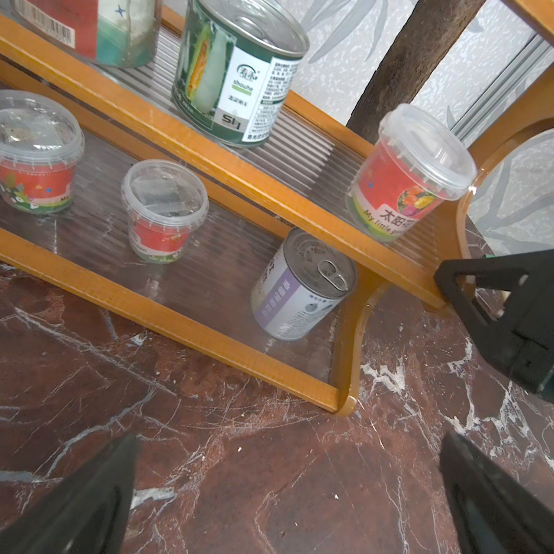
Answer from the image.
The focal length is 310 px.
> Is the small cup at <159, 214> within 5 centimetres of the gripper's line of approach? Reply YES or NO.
NO
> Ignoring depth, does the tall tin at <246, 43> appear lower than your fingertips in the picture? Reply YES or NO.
NO
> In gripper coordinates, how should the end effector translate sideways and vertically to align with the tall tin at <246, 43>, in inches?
left: 0.8 inches, then up: 4.6 inches
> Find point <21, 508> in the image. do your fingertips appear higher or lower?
higher
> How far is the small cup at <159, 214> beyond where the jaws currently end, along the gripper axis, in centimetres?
19.9 centimetres
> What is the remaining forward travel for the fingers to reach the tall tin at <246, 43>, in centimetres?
13.9 centimetres
